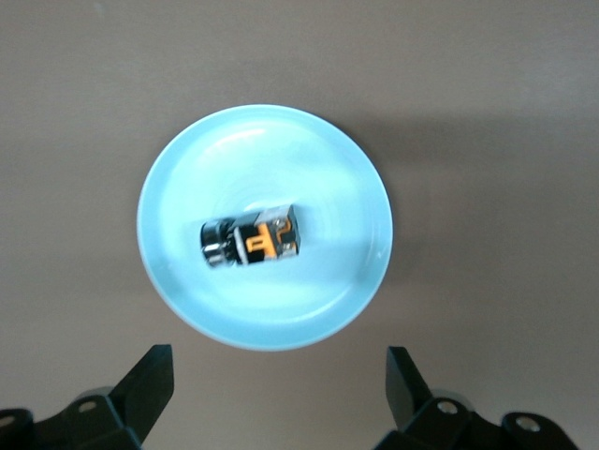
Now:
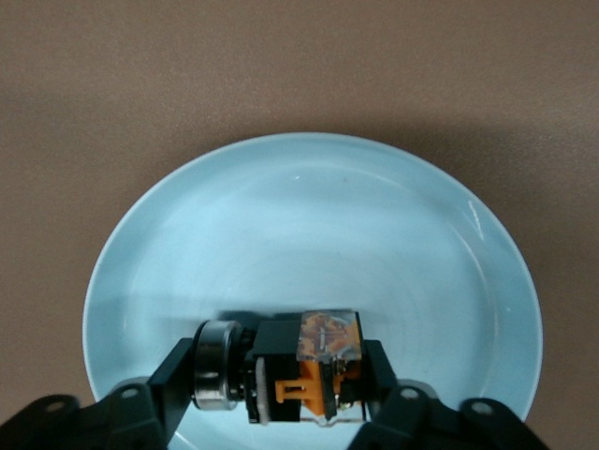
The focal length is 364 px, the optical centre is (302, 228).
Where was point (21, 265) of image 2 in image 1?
[98, 206]
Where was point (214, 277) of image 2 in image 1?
[210, 198]
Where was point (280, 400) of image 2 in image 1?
[250, 250]
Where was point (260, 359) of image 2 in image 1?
[236, 228]
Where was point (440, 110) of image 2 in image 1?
[323, 86]
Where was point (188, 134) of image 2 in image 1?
[186, 117]
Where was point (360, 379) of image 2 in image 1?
[290, 231]
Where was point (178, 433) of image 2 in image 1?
[200, 299]
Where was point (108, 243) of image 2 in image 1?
[149, 181]
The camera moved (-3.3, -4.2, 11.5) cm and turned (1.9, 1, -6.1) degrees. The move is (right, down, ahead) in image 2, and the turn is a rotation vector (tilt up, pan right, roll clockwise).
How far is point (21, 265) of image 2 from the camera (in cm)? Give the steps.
Same point in image 1: (98, 206)
Lens distortion: small
Corrected for the turn = (98, 206) rotated by (-1.9, -1, 6.1) degrees = (93, 196)
Parallax in x = 93 - 21 = 72 px
Pixels from centre = 93 - 302 = -209 px
Depth = (focal length * move right - pixels from centre * move ahead) / parallax = (364 * (-3.3) - (-209) * 11.5) / 72 = (-1201.2 - (-2403.5)) / 72 = 1202.3 / 72 = 16.7 cm
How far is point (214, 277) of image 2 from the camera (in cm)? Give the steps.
Same point in image 1: (210, 198)
Lens distortion: small
Corrected for the turn = (210, 198) rotated by (-1.9, -1, 6.1) degrees = (207, 200)
Parallax in y = 200 - 277 = -77 px
Pixels from centre = 200 - 228 = -28 px
Depth = (focal length * move down - pixels from centre * move ahead) / parallax = (364 * (-4.2) - (-28) * 11.5) / (-77) = (-1528.8 - (-322)) / (-77) = -1206.8 / (-77) = 15.7 cm
